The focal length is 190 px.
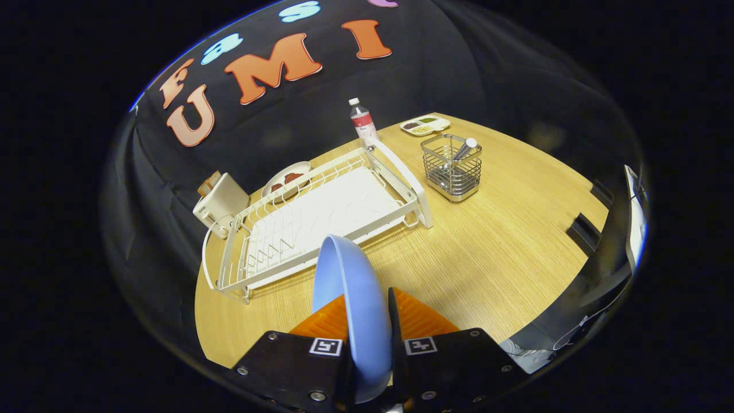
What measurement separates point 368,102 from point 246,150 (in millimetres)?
556

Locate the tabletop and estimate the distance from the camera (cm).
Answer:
[504, 252], 20.4 cm

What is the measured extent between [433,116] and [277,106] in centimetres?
62.5

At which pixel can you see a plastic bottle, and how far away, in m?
(362, 120), 0.474 m

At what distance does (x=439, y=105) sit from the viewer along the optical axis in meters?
0.697

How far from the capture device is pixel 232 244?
1.050ft

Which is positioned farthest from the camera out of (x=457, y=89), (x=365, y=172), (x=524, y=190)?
(x=457, y=89)

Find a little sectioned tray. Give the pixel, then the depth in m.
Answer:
(425,124), 0.591 m

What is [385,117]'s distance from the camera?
70.0cm

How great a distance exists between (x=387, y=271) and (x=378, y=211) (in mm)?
143

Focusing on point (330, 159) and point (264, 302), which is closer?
point (264, 302)

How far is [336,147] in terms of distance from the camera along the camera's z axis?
0.738m

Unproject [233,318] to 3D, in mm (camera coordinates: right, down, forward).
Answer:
(-305, 261, 260)

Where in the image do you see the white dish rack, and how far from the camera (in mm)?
(321,218), 398 mm

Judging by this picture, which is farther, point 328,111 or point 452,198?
point 328,111

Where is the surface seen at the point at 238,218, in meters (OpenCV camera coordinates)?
(-0.340, 0.013, 0.388)

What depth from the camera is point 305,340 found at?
64mm

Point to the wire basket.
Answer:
(452, 167)

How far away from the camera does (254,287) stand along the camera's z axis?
0.995 ft

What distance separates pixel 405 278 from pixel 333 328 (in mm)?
169

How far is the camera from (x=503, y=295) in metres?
0.163

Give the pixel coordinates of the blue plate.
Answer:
(350, 287)

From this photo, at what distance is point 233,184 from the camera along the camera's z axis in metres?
0.525
